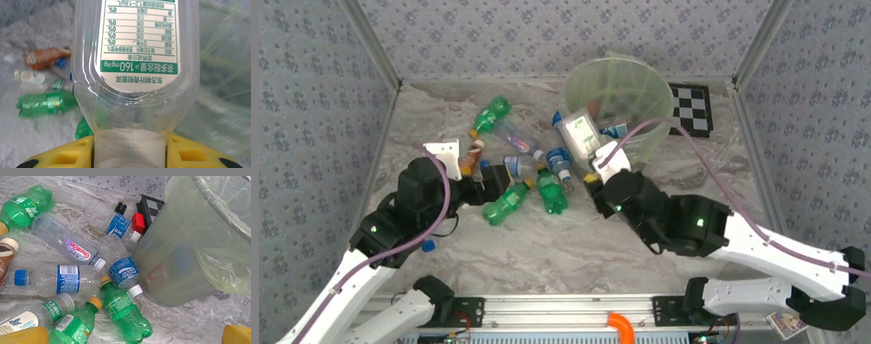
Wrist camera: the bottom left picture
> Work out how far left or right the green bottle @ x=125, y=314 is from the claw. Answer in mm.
16 mm to the left.
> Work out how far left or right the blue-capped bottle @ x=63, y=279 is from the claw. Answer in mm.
133 mm to the left.
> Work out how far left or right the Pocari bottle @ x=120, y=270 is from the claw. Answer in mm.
30 mm to the left.
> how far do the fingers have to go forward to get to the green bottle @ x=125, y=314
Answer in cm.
21 cm.
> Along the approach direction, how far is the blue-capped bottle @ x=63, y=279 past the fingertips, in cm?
22 cm.
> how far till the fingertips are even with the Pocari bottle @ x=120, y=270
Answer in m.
0.29 m.
